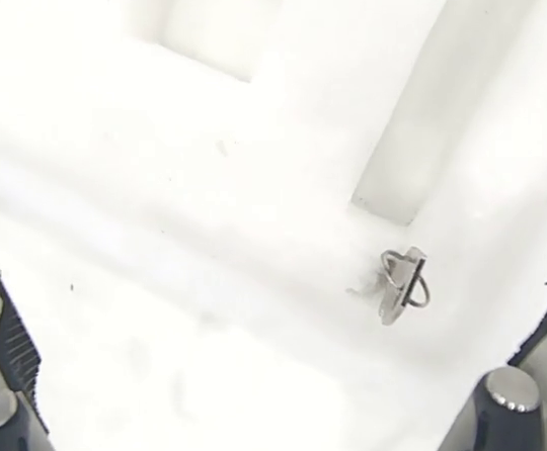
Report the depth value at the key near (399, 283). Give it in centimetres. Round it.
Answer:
16cm
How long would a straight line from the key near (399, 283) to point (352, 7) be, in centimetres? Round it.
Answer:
9cm
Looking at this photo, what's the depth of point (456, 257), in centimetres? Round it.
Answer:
16cm
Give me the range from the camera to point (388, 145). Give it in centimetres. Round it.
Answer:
16cm
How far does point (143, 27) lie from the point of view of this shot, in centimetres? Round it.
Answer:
17cm
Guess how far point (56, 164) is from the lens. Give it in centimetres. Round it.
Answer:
19cm
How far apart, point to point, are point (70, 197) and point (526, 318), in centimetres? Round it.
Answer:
17cm
